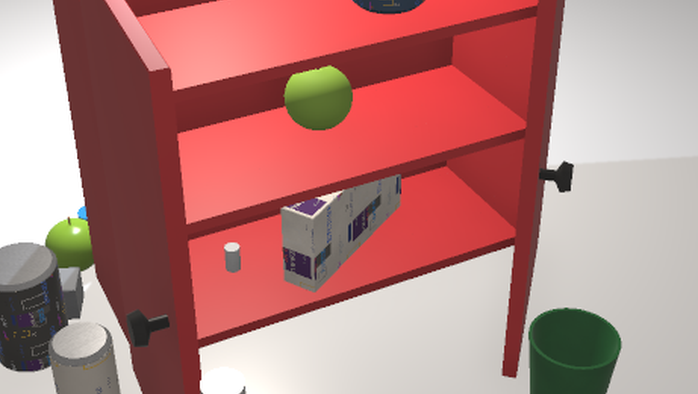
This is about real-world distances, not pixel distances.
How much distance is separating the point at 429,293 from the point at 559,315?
216mm

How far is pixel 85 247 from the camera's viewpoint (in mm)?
1148

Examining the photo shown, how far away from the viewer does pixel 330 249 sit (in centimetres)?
113.3

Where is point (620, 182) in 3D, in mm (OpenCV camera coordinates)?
(333, -18, 1327)

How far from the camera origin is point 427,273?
117.8 cm

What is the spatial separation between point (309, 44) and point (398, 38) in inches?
3.33

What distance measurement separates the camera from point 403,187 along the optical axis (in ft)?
4.254

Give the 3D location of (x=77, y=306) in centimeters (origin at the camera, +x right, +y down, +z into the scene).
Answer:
(-28.2, 11.4, 110.4)

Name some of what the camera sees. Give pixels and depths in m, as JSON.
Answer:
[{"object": "can", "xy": [23, 303], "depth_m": 0.997}]

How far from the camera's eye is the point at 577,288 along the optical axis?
3.799ft

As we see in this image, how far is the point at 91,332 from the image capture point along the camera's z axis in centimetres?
89.7

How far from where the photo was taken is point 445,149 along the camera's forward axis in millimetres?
1100

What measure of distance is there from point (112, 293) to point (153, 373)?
20.2cm

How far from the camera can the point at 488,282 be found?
116.6cm
